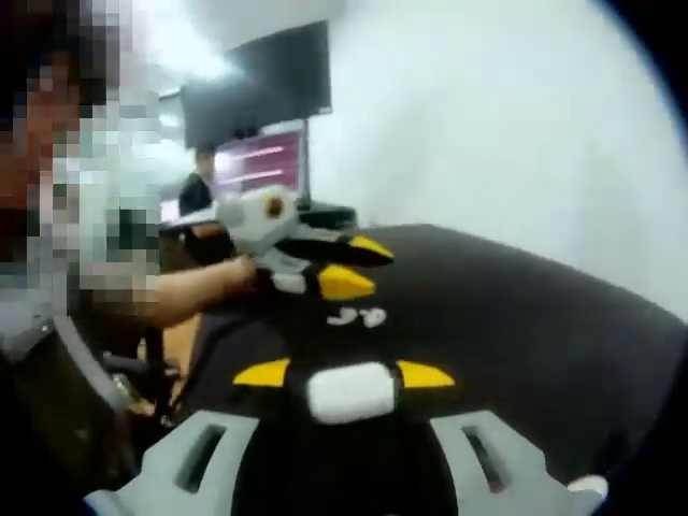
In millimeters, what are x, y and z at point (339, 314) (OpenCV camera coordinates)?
(-5, 63, 258)

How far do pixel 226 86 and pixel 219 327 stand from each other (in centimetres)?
82.6

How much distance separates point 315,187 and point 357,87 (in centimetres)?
115.9

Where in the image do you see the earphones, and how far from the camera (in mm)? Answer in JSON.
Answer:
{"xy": [375, 317], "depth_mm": 233}

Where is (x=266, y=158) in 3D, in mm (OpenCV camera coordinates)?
(-264, -347, 693)

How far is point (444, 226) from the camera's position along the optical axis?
0.755 meters

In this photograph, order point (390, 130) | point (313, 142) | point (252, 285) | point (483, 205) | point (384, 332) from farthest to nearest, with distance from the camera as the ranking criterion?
1. point (313, 142)
2. point (390, 130)
3. point (483, 205)
4. point (252, 285)
5. point (384, 332)

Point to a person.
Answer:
[199,194]

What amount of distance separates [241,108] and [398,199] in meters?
0.754

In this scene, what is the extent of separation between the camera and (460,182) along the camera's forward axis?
2.083 ft

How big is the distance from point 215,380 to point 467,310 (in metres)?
0.277

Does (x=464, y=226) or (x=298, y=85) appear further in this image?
(x=464, y=226)

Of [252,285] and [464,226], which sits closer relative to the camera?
[252,285]

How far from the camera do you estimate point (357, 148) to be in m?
1.225

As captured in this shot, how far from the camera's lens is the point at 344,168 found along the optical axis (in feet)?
4.701

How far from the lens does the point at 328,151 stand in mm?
1642

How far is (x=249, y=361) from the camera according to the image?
0.182 m

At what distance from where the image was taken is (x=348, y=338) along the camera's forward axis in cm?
21.5

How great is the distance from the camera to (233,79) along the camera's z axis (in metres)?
0.544
